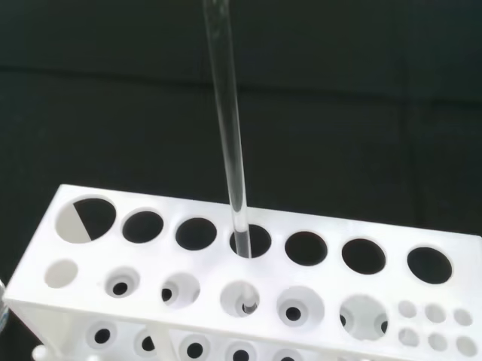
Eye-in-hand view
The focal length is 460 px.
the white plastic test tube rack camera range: 22.3 cm
